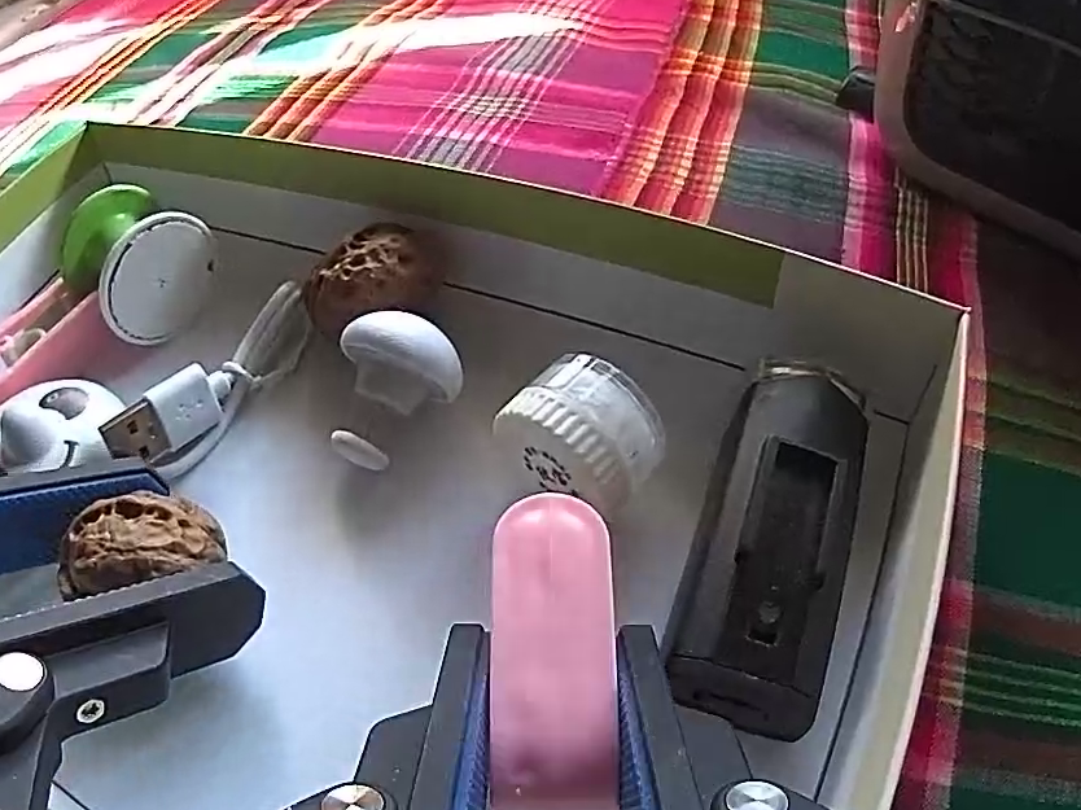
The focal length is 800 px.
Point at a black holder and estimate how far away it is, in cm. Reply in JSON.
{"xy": [775, 555], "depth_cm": 12.0}
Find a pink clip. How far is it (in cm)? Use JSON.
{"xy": [551, 620], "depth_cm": 11.0}
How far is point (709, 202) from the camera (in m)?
0.208
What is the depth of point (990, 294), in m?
0.184
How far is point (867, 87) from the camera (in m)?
0.234
